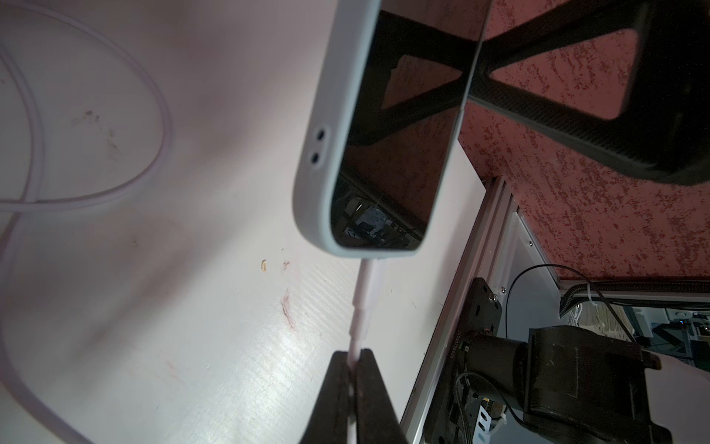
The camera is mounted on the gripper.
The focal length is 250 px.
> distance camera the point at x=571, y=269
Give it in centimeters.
around 50.8 centimeters
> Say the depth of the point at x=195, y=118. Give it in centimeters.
around 17.9 centimeters
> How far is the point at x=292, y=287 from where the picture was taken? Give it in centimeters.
around 19.9 centimeters
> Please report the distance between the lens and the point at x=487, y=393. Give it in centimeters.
around 25.5 centimeters
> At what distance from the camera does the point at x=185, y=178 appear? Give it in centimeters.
around 16.9 centimeters
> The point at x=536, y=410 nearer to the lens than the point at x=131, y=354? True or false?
false
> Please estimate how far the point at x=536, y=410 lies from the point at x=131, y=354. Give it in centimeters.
around 28.8 centimeters
